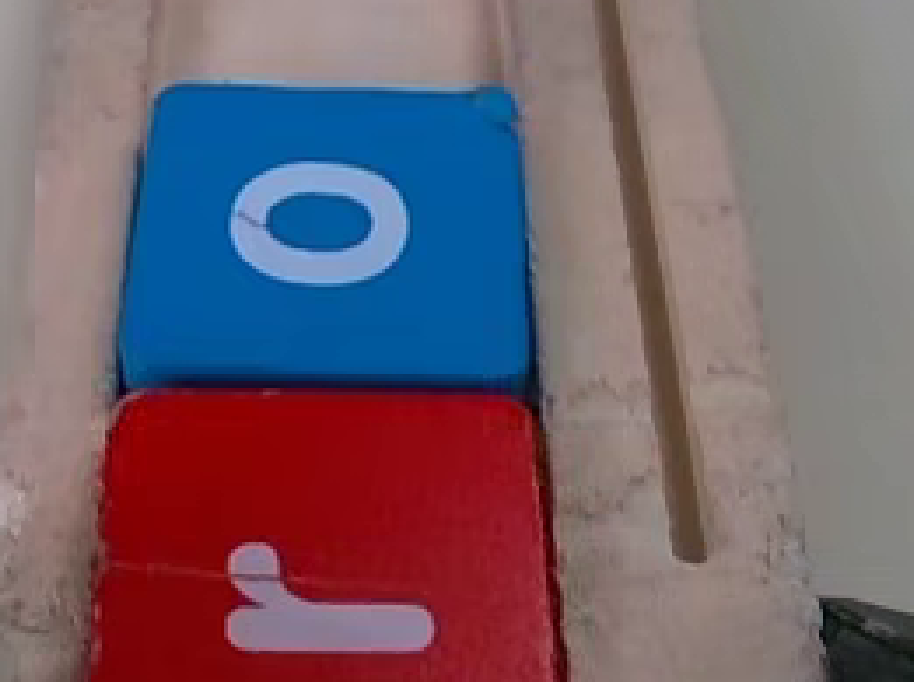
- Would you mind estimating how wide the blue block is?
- 0.032 meters
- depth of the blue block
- 0.114 meters
